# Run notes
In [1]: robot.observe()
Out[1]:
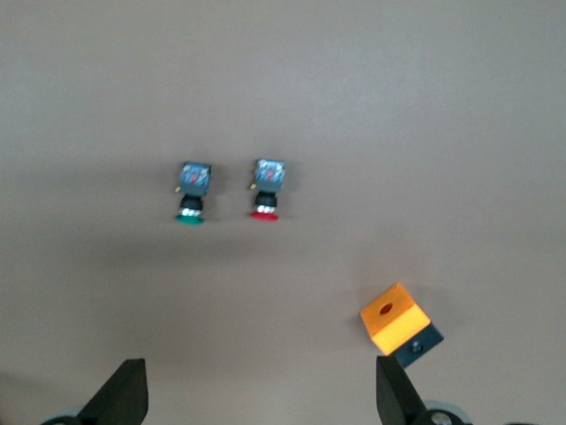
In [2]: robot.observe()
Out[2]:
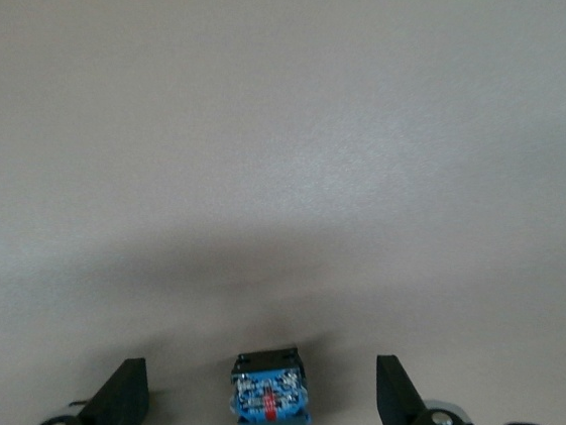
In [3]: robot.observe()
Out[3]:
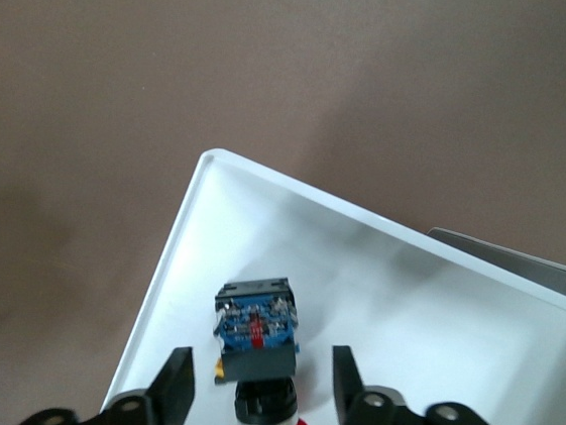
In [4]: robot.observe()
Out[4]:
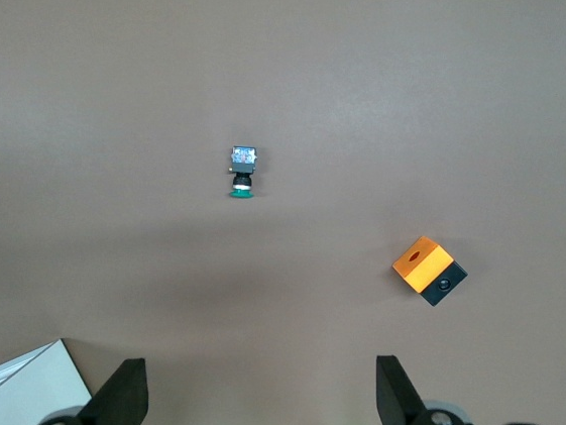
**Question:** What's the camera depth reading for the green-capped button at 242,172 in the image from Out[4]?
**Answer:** 24 inches

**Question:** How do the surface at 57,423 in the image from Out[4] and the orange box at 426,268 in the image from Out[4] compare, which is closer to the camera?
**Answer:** the surface at 57,423 in the image from Out[4]

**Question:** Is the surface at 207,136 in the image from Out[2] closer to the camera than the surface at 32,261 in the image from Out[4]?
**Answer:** yes

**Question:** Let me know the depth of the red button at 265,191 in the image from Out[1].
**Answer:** 20 inches

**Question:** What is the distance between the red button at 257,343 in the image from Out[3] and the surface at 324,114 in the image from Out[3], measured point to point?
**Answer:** 9 inches

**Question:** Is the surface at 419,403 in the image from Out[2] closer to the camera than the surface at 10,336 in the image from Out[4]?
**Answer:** yes

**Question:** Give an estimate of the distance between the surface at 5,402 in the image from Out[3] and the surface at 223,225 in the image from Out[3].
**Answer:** 13 inches

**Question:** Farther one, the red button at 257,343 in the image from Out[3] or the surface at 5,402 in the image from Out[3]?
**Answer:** the surface at 5,402 in the image from Out[3]

